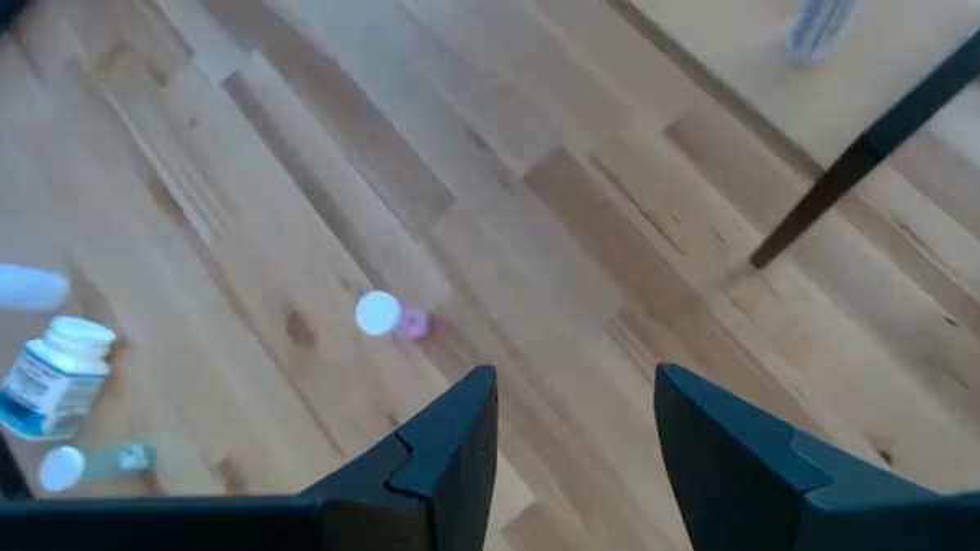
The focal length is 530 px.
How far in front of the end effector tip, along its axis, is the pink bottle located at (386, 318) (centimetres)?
19.5
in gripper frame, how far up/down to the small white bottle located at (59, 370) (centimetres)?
down 12.9
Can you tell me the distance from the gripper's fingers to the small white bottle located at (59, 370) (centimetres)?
44.9
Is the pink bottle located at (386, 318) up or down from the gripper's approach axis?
down
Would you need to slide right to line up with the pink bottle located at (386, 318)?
no
